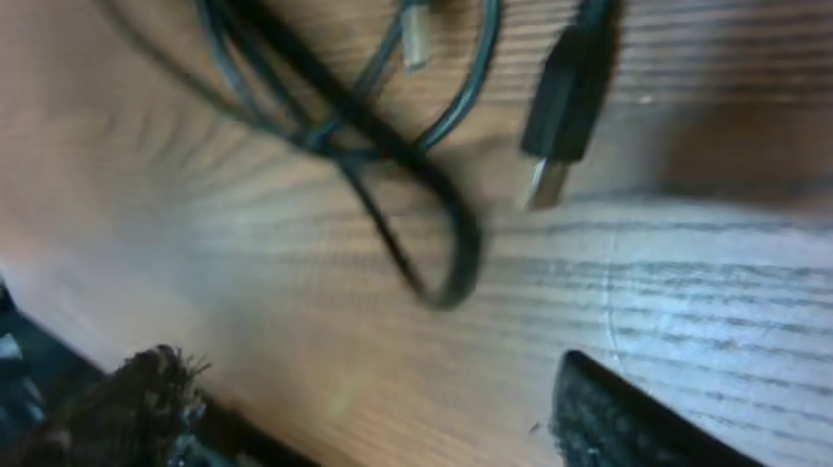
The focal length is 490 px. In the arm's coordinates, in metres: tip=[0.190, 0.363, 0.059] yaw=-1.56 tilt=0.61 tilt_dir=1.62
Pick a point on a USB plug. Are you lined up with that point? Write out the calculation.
USB plug: pixel (559, 94)
Going straight down, the gripper lands at: (509, 232)
Offset right in the picture ≈ 0.013 m
Offset up in the picture ≈ 0.048 m
Picture right, in the arm's axes = (cos(yaw), sin(yaw)) = (cos(-1.56), sin(-1.56)) = (0.011, -1.000)
Picture up, in the arm's axes = (-sin(yaw), cos(yaw)) = (1.000, 0.011)
Move = offset right × picture right + offset up × picture up = 0.013 × (0.011, -1.000) + 0.048 × (1.000, 0.011) = (0.048, -0.012) m
Target = tip + move = (0.190, 0.363) + (0.048, -0.012) = (0.238, 0.351) m
Distance to move = √(0.048² + (-0.012)²) = 0.049 m
Lined up (within 0.02 m)? 0.049 ≥ 0.02, so no
